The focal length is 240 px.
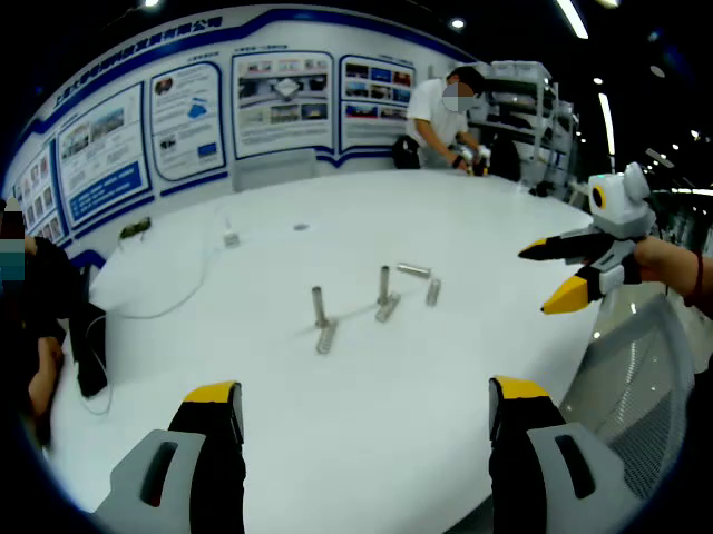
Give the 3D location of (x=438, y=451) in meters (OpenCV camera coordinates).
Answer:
(0.070, 0.161, 0.159)

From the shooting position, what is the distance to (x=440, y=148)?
1257mm

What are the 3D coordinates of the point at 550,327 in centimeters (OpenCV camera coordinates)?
(29.5, 8.6, 27.1)

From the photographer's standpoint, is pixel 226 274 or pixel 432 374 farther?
pixel 226 274

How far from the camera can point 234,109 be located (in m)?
1.463

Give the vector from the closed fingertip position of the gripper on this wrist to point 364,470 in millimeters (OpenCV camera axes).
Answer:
(0, 110, 33)

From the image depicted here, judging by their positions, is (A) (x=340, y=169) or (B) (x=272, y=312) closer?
(B) (x=272, y=312)

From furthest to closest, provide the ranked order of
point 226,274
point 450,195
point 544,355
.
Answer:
point 450,195
point 226,274
point 544,355

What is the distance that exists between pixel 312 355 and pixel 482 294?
0.276 metres

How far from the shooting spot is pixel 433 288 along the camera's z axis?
0.352 m

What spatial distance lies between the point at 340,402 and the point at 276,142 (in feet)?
7.336

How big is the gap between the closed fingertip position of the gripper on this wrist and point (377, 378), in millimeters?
129

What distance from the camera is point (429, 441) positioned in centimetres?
16.9

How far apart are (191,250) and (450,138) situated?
163.5 cm

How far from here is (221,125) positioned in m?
1.481

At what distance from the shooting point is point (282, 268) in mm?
408

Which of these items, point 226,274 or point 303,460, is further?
point 226,274

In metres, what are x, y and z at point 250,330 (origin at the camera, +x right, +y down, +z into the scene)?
(-0.148, 0.079, 0.284)

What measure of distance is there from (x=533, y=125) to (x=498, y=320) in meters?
4.013

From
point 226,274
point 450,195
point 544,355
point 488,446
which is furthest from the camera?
point 450,195

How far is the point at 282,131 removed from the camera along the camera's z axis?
5.934 feet

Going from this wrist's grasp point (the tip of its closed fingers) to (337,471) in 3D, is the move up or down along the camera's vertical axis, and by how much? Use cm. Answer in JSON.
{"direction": "down", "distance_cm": 11.1}

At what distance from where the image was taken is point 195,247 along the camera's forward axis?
49.2cm

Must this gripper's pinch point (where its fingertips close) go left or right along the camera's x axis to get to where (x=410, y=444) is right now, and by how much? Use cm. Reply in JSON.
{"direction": "right", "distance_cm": 4.1}

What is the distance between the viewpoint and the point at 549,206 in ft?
3.031

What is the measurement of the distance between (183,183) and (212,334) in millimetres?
2101

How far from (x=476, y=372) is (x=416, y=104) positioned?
1.579 m
